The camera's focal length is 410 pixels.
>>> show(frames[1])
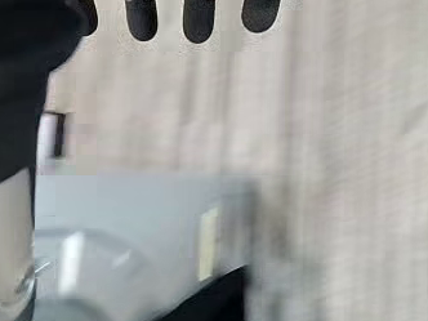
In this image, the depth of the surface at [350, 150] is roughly 600 millimetres.
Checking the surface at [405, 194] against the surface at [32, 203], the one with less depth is the surface at [32, 203].
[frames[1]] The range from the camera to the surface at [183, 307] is 533 millimetres.
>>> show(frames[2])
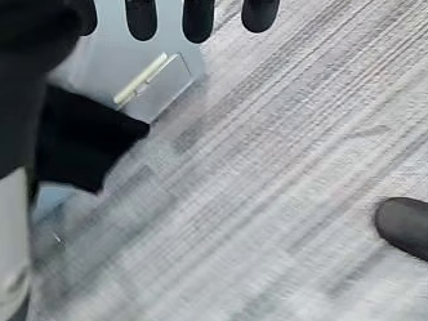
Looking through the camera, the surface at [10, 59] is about 57 millimetres away.
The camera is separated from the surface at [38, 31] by 59 millimetres.
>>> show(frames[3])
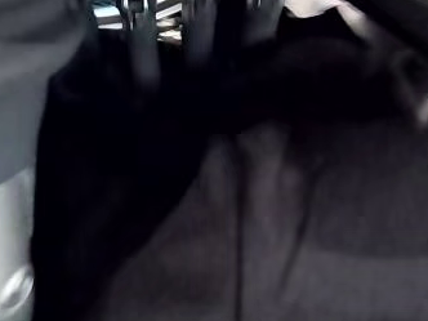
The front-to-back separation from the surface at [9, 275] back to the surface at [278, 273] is 27 millimetres.
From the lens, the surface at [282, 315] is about 110 millimetres away.
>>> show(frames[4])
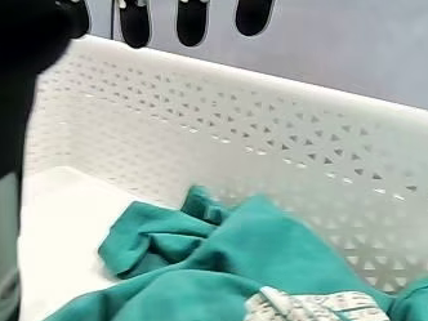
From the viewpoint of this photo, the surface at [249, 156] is 302 millimetres away.
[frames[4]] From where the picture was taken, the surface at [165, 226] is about 289 millimetres away.
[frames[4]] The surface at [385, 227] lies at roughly 273 millimetres from the camera.
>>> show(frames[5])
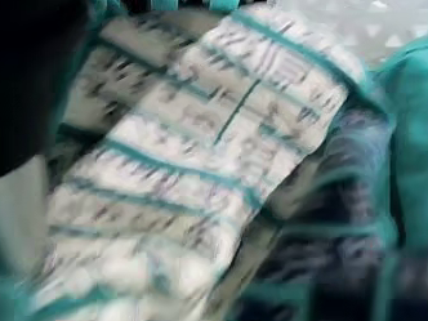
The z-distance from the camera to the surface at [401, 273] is 109 millimetres.
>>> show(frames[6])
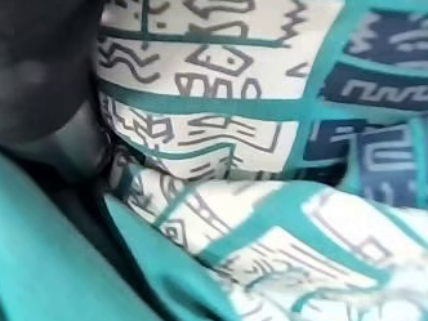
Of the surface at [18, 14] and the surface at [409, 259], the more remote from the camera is the surface at [409, 259].
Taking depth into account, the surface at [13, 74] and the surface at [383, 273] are 95 millimetres apart.
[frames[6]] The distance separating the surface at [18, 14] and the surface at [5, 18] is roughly 3 millimetres.
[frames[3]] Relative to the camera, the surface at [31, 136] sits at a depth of 74 millimetres.
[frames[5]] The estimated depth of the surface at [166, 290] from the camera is 98 millimetres.
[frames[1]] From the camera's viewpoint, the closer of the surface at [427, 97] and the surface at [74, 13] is the surface at [74, 13].
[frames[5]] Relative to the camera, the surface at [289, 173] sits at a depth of 130 millimetres.
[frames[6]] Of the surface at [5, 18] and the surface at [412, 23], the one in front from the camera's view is the surface at [5, 18].
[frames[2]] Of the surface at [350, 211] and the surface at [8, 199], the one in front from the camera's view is the surface at [8, 199].
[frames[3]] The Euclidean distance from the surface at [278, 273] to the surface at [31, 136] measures 74 millimetres.
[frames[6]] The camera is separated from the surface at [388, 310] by 111 millimetres.
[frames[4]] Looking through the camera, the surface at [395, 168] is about 262 millimetres away.
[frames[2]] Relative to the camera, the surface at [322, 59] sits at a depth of 582 millimetres.
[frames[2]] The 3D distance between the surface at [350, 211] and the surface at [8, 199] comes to 516 millimetres.
